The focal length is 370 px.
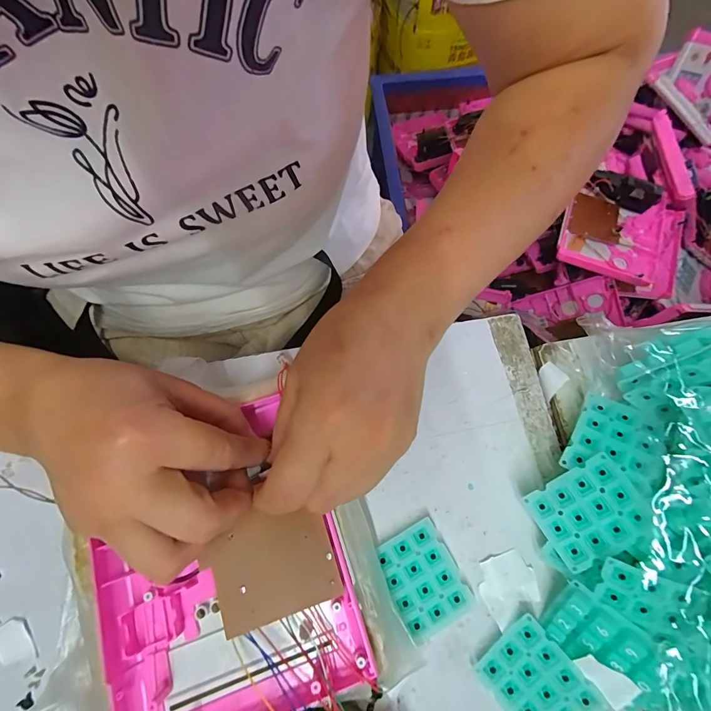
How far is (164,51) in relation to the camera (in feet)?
0.432

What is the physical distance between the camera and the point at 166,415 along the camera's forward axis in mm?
176

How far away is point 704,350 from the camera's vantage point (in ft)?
0.714

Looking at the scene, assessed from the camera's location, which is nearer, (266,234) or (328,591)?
(328,591)

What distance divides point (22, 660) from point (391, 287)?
0.320 meters

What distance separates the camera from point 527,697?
0.223 meters

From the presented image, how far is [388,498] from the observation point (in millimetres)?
262

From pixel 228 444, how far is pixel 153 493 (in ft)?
0.128

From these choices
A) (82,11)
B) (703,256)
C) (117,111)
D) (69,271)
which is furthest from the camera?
(703,256)

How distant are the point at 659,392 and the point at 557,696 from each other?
0.630 feet

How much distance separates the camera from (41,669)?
0.231m

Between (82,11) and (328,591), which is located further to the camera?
(328,591)

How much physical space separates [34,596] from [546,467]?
13.97 inches

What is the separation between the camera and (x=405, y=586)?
0.241 meters

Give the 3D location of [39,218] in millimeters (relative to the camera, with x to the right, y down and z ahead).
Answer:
(-150, -65, 177)

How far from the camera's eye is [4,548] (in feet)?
0.821

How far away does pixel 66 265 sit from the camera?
0.198 m

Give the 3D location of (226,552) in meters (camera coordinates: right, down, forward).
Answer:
(-0.074, 0.113, 0.214)

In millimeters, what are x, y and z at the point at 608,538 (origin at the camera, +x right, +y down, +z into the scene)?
(151, 110, 224)

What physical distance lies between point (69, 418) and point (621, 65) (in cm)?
34.2

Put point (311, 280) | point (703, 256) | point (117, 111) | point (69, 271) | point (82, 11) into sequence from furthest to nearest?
point (703, 256) → point (311, 280) → point (69, 271) → point (117, 111) → point (82, 11)

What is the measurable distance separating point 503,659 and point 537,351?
0.206 meters
